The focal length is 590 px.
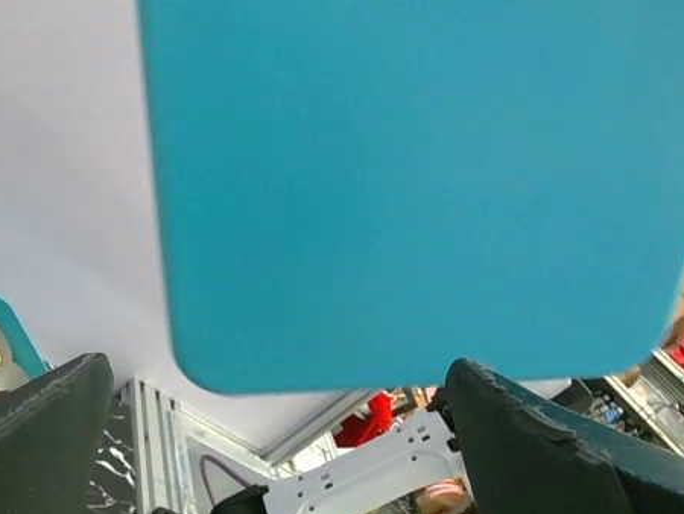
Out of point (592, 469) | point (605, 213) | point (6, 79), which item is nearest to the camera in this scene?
point (592, 469)

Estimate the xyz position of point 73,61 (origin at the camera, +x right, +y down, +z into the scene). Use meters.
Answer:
(-0.268, -0.195, 0.579)

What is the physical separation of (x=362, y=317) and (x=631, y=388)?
414.8 cm

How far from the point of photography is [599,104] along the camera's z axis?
189mm

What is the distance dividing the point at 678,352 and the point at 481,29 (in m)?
4.13

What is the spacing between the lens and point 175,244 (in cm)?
18.9

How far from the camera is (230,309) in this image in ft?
0.65

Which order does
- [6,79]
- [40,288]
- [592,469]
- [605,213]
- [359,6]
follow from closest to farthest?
[592,469] → [359,6] → [605,213] → [6,79] → [40,288]

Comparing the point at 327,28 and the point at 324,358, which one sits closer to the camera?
the point at 327,28

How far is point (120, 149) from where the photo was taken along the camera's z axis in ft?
2.11

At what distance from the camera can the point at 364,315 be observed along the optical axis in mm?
206

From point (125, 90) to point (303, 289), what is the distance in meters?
0.50

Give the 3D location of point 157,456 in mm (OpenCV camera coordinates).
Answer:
(-239, 259, 733)

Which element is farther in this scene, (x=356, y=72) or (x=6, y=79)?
(x=6, y=79)

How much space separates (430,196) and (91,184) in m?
0.56

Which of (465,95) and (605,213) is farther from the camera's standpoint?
(605,213)

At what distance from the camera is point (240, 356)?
8.13 inches

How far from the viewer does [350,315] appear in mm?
205

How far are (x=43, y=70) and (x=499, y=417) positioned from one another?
60.1 cm

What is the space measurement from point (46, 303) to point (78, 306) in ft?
0.13

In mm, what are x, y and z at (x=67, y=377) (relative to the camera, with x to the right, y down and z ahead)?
(-57, 25, 116)

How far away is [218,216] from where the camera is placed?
187 mm

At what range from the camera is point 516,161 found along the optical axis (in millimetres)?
193
